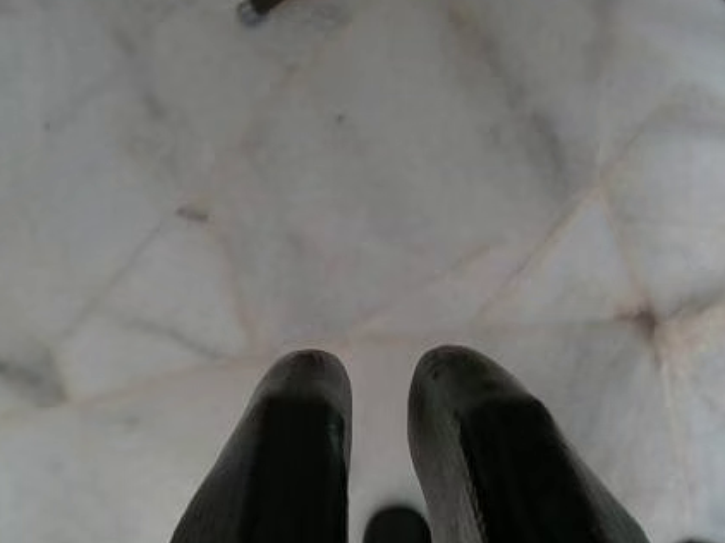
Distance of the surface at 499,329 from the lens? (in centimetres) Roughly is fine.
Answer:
around 70 centimetres
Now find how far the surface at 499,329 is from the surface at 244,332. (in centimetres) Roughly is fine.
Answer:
around 26 centimetres
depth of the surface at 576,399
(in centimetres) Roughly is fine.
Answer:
around 68 centimetres
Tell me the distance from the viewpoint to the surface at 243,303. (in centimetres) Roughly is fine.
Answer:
around 72 centimetres
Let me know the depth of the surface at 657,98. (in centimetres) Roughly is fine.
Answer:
around 76 centimetres
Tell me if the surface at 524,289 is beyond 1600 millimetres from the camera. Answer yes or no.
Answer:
no
